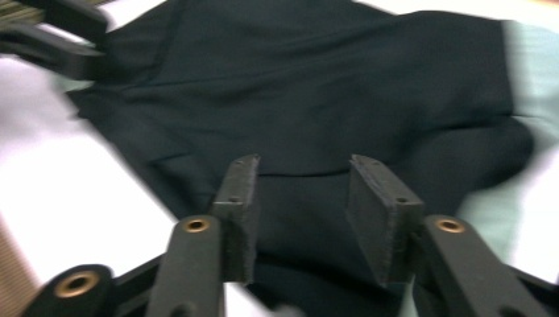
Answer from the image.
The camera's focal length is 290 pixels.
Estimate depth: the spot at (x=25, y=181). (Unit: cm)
17.0 centimeters.
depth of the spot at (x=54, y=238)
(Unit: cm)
15.0 centimeters.
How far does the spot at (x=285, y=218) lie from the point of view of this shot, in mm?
160 millimeters.
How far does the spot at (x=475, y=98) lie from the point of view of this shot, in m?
0.209 meters.
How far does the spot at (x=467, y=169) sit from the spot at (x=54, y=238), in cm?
23.6 centimeters.
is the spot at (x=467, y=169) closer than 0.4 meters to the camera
Yes.
